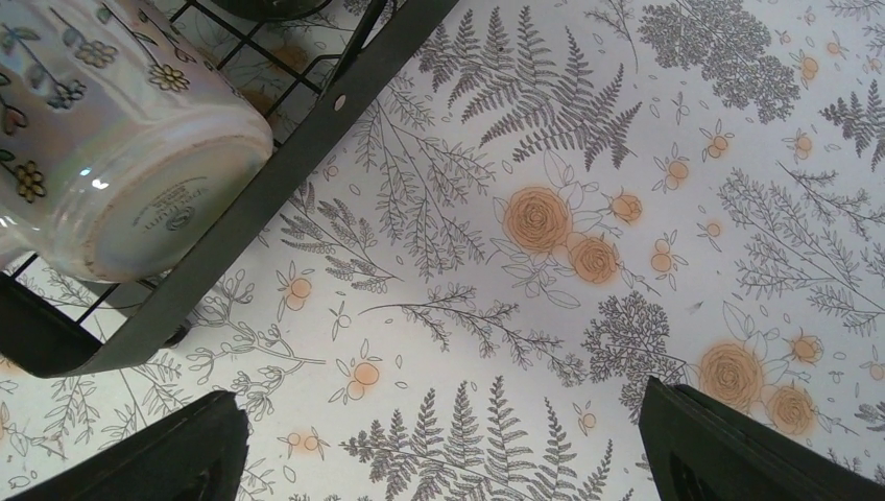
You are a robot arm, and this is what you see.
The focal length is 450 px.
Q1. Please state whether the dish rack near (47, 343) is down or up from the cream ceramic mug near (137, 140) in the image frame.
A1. Down.

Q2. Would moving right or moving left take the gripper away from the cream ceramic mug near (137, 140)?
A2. Right.

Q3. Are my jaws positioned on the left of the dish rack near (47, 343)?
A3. No.

